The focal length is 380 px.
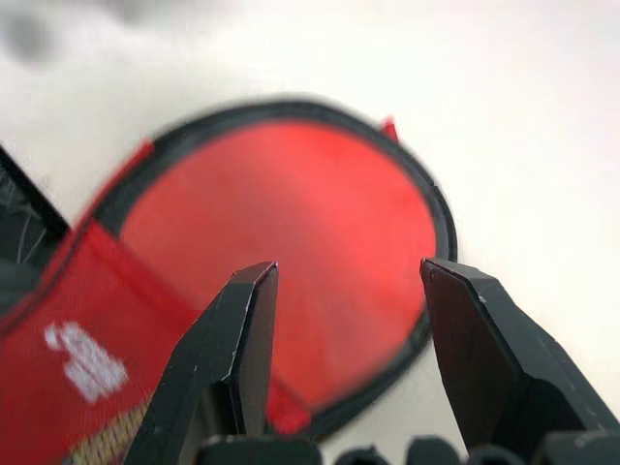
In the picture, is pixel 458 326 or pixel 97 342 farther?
pixel 97 342

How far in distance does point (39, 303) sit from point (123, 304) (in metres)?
0.034

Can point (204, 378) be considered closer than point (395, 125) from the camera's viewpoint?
Yes

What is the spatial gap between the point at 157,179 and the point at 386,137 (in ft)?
0.465

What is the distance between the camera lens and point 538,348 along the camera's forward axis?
0.063 m

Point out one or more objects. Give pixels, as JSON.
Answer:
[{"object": "case", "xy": [291, 241]}]

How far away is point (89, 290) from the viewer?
0.167 m

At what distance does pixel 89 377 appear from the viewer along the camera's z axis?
0.150 m

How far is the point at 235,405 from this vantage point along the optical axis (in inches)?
2.46

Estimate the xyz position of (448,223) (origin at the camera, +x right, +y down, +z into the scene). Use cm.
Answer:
(8.3, -0.5, 22.2)

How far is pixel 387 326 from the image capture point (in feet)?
0.598

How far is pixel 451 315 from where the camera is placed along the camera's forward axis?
0.083 meters

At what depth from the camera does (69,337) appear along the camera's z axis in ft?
0.511

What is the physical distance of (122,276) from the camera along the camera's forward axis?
172 mm

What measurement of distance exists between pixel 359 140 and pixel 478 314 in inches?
7.21

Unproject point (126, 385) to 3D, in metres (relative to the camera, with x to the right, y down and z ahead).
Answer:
(-0.071, 0.061, 0.151)

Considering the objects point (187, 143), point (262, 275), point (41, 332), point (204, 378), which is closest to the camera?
point (204, 378)

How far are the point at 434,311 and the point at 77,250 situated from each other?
15.9cm
